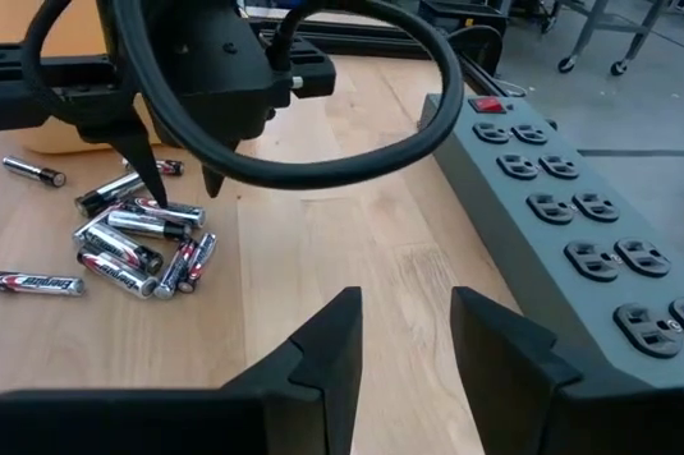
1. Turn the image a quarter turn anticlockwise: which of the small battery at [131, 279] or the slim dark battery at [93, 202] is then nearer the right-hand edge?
The small battery.
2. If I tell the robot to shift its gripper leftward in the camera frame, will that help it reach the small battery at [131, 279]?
Yes.
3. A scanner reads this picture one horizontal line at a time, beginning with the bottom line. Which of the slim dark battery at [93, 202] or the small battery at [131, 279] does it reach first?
The small battery.
